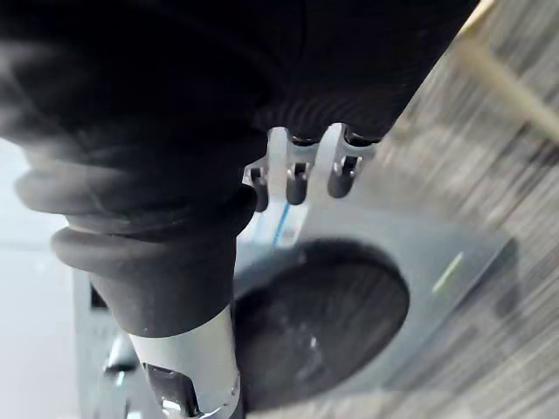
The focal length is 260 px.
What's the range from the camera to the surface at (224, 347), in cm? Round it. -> 9 centimeters.
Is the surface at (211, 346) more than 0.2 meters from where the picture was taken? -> No.
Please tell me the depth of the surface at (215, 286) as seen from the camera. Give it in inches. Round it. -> 3 inches.
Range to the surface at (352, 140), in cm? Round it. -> 13 centimeters.
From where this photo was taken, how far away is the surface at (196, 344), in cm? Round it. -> 8 centimeters.
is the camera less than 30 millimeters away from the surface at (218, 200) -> No.
